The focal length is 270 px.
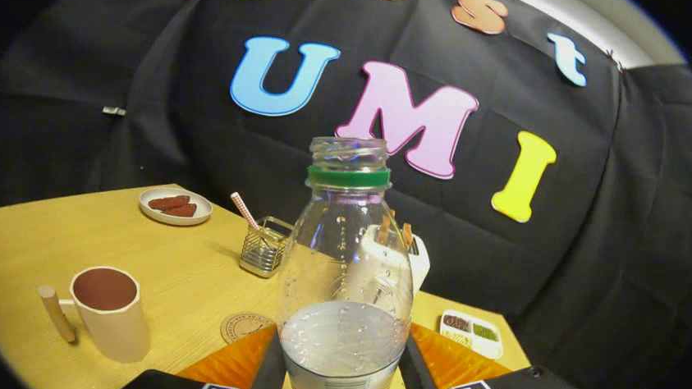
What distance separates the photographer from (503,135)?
67.7 cm

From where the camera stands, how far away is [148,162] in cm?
82.0

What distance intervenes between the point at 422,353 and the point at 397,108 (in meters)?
0.709

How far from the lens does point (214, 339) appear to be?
0.270 metres

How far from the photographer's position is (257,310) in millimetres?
368

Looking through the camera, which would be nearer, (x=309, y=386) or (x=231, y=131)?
(x=309, y=386)

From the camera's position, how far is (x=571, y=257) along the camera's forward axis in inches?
25.99

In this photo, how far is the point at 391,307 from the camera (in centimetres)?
9.7

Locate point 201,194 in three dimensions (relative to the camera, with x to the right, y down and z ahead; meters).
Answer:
(-0.496, -0.010, 0.834)

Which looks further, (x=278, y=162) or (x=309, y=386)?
(x=278, y=162)

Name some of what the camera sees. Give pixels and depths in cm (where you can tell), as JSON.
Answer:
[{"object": "clear bottle", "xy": [344, 295]}, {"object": "small plate", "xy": [175, 206], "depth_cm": 59.4}, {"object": "wire caddy", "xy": [263, 248]}, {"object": "small tray", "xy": [471, 331], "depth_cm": 45.8}, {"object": "coaster", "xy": [244, 326], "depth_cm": 31.6}, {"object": "cup", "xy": [112, 311]}]

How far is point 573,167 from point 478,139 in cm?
38.3

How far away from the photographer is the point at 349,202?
99 mm

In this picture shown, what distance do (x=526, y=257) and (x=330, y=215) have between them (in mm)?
872

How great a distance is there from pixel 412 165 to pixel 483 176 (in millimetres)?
214

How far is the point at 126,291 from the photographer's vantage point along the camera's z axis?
0.205 meters

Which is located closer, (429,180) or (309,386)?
(309,386)

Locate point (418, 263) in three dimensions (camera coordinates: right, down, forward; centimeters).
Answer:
(11.7, 12.5, 41.0)
